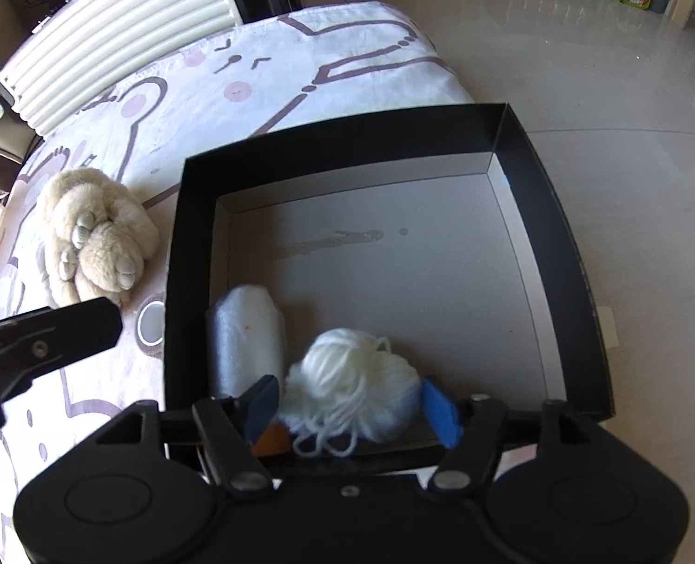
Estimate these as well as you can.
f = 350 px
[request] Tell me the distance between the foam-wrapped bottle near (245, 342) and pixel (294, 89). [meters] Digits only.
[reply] 0.25
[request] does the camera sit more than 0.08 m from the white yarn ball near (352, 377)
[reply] yes
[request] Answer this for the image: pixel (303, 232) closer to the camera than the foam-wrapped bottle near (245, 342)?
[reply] no
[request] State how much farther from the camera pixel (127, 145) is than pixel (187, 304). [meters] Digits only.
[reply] 0.15
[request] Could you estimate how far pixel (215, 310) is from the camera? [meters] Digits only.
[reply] 0.18
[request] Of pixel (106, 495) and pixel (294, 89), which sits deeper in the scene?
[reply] pixel (294, 89)
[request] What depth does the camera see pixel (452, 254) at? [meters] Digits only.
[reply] 0.21
